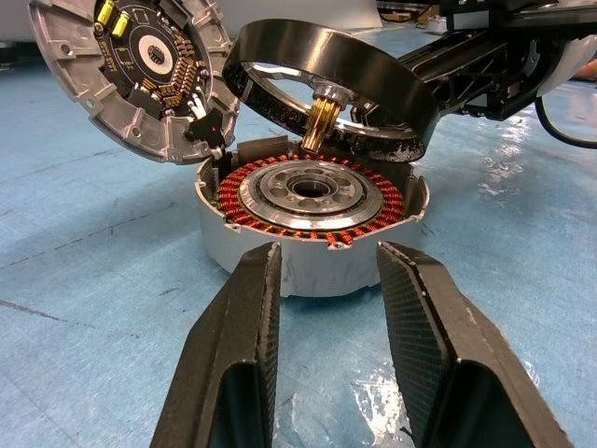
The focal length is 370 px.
d(the surface at (507, 289), the surface at (576, 21)): 108 millimetres
range to the surface at (576, 21): 138 millimetres
distance from the surface at (303, 434) to the surface at (565, 49): 186 millimetres
the surface at (335, 68) / the surface at (291, 47) distance: 14 millimetres
